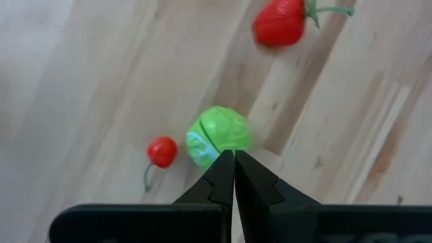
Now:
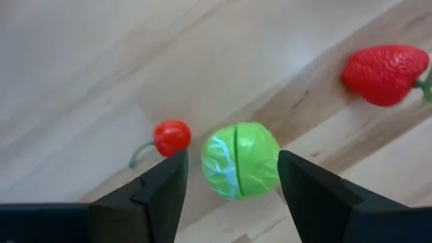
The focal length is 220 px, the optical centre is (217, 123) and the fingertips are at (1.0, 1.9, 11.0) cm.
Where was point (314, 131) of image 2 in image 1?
[264, 88]
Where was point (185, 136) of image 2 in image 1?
[170, 144]
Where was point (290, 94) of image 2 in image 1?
[230, 73]
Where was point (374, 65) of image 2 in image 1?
[270, 21]
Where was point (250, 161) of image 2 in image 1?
[219, 134]
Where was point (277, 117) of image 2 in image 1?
[230, 94]
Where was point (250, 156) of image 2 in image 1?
[217, 131]
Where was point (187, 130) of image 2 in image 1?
[170, 139]
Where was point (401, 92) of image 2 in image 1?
[298, 27]
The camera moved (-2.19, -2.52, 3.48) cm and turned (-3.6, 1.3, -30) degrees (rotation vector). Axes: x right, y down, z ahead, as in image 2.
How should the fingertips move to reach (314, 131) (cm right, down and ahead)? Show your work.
Same point in image 1: (264, 88)
Lens distortion: small
Corrected for the turn = (264, 88) rotated by (3.6, -1.3, 30) degrees = (274, 102)
Shift in x = 274 - 314 = -40 px
Pixels from centre = 274 - 217 = 57 px
Depth = (focal length * move right - pixels from centre * move ahead) / shift = (220 * (-2.19) - 57 * 3.48) / (-40) = (-481.8 - 198.36) / (-40) = -680.16 / (-40) = 17.0 cm
Right of the camera = (x - centre x) * depth / focal length = (314 - 217) * 17.0 / 220 = 7.5 cm
Down from the camera = (y - centre y) * depth / focal length = (131 - 123) * 17.0 / 220 = 0.6 cm
Offset = (right, down, depth) - fingertips = (7.5, 0.6, 17.0) - (1.0, 1.9, 11.0) = (6.5, -1.3, 6.0) cm
Is that point where the fingertips would close? no
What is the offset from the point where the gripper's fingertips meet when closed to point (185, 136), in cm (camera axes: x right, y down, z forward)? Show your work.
Same point in image 1: (170, 144)
Lens distortion: small
Corrected for the turn = (170, 144) rotated by (3.6, -1.3, 30) degrees = (164, 103)
Shift in y = 103 - 136 = -33 px
Pixels from centre = 103 - 123 = -20 px
Depth = (focal length * move down - pixels from centre * move ahead) / shift = (220 * (-2.52) - (-20) * 3.48) / (-33) = (-554.4 - (-69.6)) / (-33) = -484.8 / (-33) = 14.7 cm
Right of the camera = (x - centre x) * depth / focal length = (185 - 217) * 14.7 / 220 = -2.1 cm
Down from the camera = (y - centre y) * depth / focal length = (136 - 123) * 14.7 / 220 = 0.9 cm
Offset = (right, down, depth) - fingertips = (-2.1, 0.9, 14.7) - (1.0, 1.9, 11.0) = (-3.1, -1.0, 3.7) cm
Is that point where the fingertips would close? no
